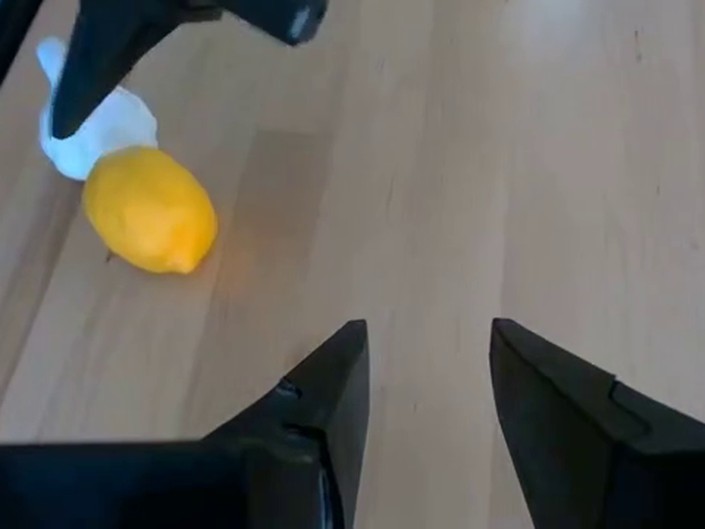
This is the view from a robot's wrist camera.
Question: The garlic at x=121, y=125 and the lemon at x=150, y=210: distance?
a. 6.7 centimetres b. 3.5 centimetres
Answer: a.

Question: Checking: how far is point x=492, y=294 from point x=387, y=102?
a. 12.4 centimetres b. 20.0 centimetres c. 51.6 centimetres d. 32.1 centimetres
Answer: a.

Question: is the lemon at x=150, y=210 more distant from the lens than the garlic at x=121, y=125
a. Yes b. No
Answer: b.

Question: Compare point x=655, y=190 with point x=387, y=102: which one is closer to the camera?
a. point x=655, y=190 b. point x=387, y=102
Answer: a.

Question: Judging by depth only, is point x=0, y=300 nearer to the viewer than point x=492, y=294?
a. No b. Yes
Answer: a.

